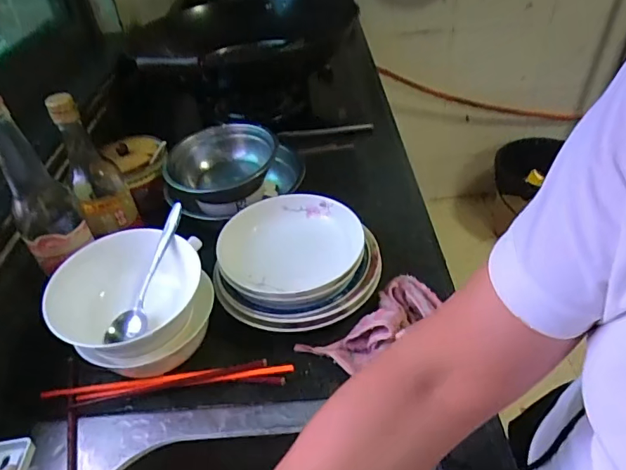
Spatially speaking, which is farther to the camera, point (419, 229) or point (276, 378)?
point (419, 229)

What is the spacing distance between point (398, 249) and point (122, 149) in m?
0.46

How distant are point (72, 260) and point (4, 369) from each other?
136mm

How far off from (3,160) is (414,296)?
1.528 ft

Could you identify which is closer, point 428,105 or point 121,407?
point 121,407

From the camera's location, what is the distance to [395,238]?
69.4cm

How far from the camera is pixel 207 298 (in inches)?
24.19

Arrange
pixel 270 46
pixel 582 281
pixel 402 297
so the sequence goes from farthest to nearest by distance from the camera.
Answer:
pixel 270 46 → pixel 402 297 → pixel 582 281

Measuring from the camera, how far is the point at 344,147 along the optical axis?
0.92m

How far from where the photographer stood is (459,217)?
6.433 feet

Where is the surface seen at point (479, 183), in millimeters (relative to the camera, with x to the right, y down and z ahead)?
(756, -235, 2163)

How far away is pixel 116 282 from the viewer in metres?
0.53

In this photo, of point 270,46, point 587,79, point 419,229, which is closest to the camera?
point 419,229

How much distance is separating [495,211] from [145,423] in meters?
1.72

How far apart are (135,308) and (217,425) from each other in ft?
0.51

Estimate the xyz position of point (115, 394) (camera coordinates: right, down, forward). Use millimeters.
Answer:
(-215, 173, 515)

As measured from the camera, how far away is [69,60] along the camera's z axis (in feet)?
3.70

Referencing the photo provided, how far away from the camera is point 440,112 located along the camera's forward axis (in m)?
2.02

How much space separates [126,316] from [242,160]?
0.35 m

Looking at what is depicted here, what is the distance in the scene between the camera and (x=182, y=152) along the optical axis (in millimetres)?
743

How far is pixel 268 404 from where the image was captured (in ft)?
1.66

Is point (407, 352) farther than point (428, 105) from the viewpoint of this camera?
No

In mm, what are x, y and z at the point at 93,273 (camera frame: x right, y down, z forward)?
(-240, 42, 516)
